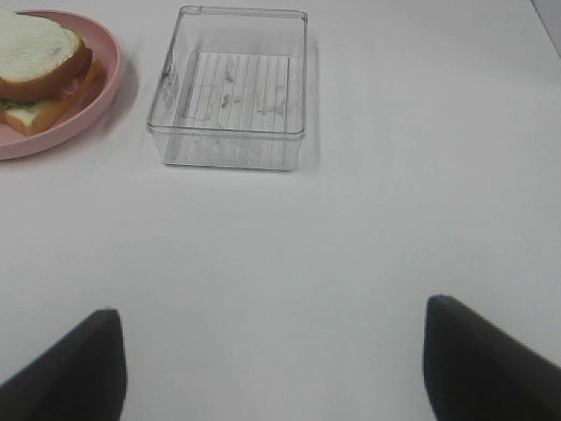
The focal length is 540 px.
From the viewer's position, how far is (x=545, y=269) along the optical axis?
0.42 meters

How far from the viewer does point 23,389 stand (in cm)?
8.4

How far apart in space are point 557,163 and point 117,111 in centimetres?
41.1

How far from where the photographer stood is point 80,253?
41.6cm

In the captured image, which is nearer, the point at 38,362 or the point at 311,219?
the point at 38,362

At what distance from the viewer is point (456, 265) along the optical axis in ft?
1.38

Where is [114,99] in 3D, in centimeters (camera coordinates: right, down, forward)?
(-16.5, -11.0, 53.2)

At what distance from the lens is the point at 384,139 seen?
0.51m

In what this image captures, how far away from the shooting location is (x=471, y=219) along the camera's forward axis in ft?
1.47

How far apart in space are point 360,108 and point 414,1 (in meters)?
0.21

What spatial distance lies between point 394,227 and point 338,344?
0.12 meters

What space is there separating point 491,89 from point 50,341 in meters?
0.47

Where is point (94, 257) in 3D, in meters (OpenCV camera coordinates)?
(-0.144, 0.036, 0.415)

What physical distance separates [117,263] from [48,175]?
119 mm

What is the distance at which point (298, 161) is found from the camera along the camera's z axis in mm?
472

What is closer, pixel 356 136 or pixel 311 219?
pixel 311 219

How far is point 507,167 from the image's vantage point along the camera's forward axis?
48.8 cm

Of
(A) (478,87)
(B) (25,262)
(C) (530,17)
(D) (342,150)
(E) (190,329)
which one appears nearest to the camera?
(E) (190,329)

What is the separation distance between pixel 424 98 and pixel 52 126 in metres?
0.36

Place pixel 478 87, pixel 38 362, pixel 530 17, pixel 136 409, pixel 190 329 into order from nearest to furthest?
pixel 38 362
pixel 136 409
pixel 190 329
pixel 478 87
pixel 530 17

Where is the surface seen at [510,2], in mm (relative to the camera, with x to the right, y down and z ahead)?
(279, -252, 663)

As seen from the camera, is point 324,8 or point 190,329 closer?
point 190,329

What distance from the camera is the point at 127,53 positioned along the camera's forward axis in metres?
0.58
